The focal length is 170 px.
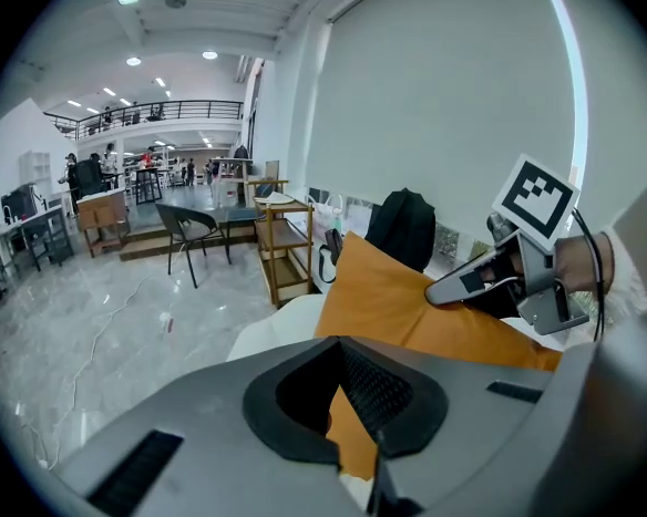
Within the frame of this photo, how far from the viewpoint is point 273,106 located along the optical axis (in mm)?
1588

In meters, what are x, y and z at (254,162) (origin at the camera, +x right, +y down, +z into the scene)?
(-1.276, -1.734, 2.699)

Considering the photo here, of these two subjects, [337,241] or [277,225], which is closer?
[337,241]

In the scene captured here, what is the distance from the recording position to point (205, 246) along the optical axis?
1742 millimetres

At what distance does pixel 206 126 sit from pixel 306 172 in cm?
615.3

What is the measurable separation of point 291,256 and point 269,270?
0.815 ft

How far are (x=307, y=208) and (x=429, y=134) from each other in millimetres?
704

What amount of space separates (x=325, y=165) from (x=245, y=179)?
159.5 cm

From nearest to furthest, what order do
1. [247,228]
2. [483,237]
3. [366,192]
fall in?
[483,237]
[366,192]
[247,228]

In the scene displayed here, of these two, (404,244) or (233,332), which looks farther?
(233,332)

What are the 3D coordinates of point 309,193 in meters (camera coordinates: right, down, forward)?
(-0.141, -0.642, 1.585)

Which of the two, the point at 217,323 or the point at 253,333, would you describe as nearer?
the point at 253,333

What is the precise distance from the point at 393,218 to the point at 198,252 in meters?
1.93

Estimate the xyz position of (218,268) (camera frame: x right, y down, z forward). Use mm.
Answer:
(-982, 96, 1454)

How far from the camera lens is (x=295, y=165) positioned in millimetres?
1407

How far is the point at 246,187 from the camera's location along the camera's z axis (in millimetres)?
2302

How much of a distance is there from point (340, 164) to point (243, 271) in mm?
1203

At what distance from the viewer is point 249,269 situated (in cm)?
149.7

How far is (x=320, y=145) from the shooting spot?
120.7 centimetres

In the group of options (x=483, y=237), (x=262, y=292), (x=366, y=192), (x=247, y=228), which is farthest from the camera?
(x=247, y=228)

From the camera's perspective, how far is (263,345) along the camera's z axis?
1.919 ft

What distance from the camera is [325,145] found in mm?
1160

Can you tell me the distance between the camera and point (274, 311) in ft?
3.55
